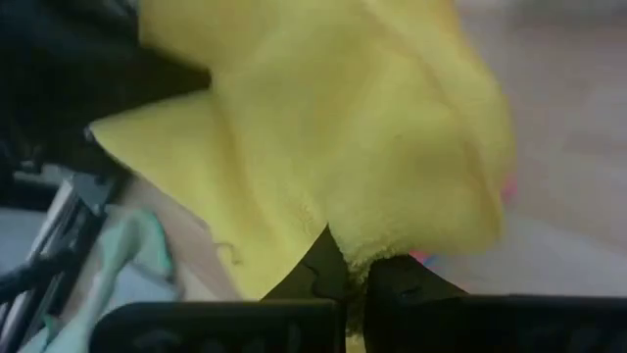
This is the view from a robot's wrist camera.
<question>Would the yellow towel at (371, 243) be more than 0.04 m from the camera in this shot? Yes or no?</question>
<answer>Yes</answer>
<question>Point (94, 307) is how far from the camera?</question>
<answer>0.34 m</answer>
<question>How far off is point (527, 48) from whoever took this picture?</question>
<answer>0.21 m</answer>
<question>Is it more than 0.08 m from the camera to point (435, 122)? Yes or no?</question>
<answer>Yes</answer>
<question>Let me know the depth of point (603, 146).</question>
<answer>0.18 m</answer>
